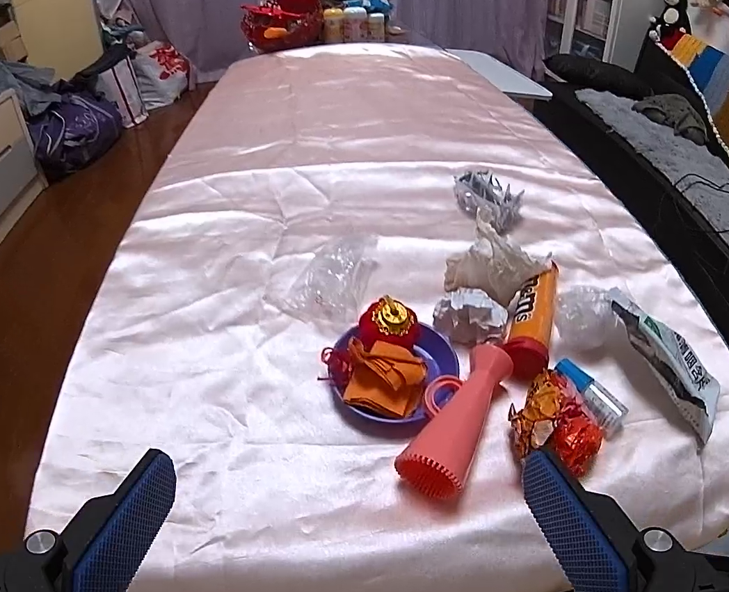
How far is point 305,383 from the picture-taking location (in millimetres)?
257

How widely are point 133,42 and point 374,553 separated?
2.485m

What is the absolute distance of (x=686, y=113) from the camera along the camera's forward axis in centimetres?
113.6

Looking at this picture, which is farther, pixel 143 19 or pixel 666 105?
pixel 143 19

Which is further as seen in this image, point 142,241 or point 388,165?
point 388,165

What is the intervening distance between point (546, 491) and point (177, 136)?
185.4 centimetres

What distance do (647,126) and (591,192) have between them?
1.130 m

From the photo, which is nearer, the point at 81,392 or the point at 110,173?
the point at 81,392

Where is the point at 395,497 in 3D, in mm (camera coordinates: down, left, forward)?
(103, -17, 203)

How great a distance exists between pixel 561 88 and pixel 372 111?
1.303 metres

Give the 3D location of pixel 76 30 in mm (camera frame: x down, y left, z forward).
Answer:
(-1331, 1365, 1430)

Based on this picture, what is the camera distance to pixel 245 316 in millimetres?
296

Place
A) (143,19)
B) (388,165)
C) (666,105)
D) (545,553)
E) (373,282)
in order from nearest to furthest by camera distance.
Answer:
(545,553) < (373,282) < (388,165) < (666,105) < (143,19)

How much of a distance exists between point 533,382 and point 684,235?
1015 mm

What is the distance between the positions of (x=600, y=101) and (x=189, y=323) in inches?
62.55

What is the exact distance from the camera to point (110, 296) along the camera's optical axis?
1.031ft

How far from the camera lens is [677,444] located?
0.690ft

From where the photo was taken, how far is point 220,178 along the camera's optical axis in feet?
1.421

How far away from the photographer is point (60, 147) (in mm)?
1325

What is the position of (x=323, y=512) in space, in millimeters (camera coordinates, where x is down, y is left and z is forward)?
(109, 21, 197)

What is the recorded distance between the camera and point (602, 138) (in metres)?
1.212

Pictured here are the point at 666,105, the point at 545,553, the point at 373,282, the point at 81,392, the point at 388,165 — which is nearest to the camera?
the point at 545,553

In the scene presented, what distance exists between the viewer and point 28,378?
73.5 centimetres
